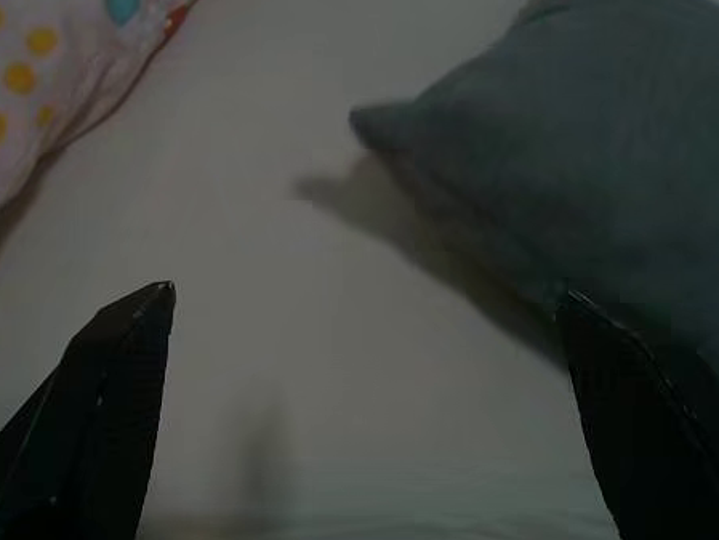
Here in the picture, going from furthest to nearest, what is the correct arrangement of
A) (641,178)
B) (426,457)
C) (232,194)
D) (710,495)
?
(232,194)
(426,457)
(641,178)
(710,495)

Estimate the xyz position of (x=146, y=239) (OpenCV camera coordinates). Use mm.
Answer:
(-115, -16, 341)

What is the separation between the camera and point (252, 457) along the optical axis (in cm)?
30.2

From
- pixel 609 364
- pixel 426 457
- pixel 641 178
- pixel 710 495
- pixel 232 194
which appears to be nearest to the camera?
pixel 710 495

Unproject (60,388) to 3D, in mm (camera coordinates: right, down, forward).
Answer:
(-36, 14, 77)

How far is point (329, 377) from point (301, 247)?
7.4 cm

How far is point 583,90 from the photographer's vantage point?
28.3 cm

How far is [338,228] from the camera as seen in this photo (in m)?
0.367

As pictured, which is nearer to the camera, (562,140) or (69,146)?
(562,140)

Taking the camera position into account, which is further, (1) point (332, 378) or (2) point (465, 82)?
(1) point (332, 378)

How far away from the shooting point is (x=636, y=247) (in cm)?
27.0

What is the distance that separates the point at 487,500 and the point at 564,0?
261 mm

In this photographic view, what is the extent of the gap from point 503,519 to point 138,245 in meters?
0.224

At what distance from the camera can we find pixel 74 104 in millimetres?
325

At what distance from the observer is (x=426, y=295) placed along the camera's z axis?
0.358m

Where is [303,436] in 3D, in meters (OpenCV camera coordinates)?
(-0.027, 0.078, 0.311)

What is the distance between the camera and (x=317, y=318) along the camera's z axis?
0.339 metres

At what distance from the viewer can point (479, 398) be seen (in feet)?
1.106

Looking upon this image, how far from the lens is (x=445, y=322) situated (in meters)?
0.352

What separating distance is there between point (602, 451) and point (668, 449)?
1.9 cm

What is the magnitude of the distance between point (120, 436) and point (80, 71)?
11.44 inches

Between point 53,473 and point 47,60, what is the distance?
0.287 m

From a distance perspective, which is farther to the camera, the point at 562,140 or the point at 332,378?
the point at 332,378
